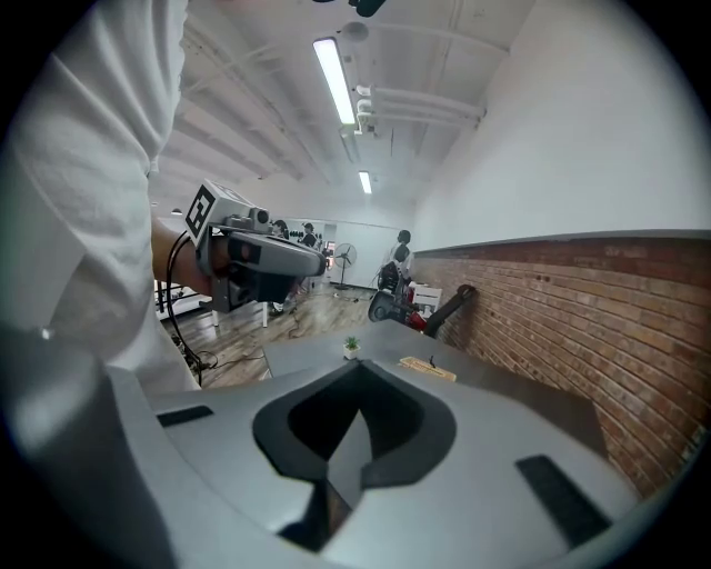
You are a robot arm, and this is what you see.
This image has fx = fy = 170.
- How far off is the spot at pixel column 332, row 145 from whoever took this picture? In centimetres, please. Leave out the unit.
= 303
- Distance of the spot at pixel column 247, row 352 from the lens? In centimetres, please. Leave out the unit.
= 151
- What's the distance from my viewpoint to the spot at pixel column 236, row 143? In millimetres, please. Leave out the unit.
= 2766
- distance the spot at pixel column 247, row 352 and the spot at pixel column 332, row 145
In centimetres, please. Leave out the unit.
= 406
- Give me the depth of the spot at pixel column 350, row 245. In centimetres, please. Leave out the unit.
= 513
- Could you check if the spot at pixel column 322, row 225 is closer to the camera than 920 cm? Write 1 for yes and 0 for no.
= 1
